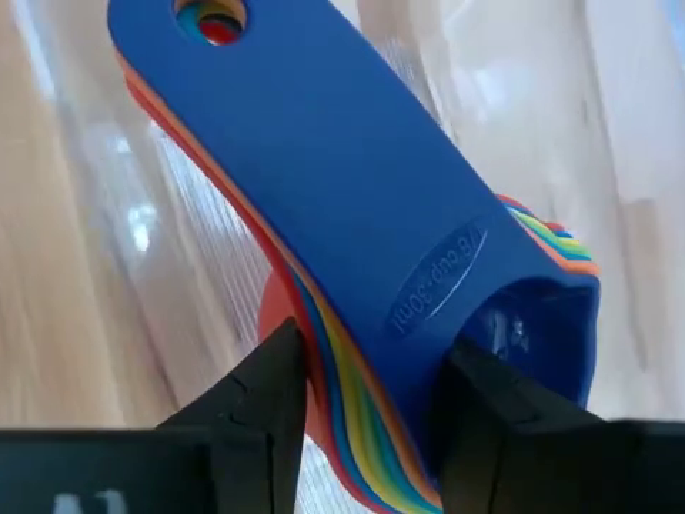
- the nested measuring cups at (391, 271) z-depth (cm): 8.2
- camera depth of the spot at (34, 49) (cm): 16.6
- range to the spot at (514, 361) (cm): 11.2
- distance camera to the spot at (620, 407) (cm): 24.9
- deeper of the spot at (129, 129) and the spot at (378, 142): spot at (129, 129)
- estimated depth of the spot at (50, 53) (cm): 16.8
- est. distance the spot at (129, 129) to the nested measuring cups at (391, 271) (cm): 14.3
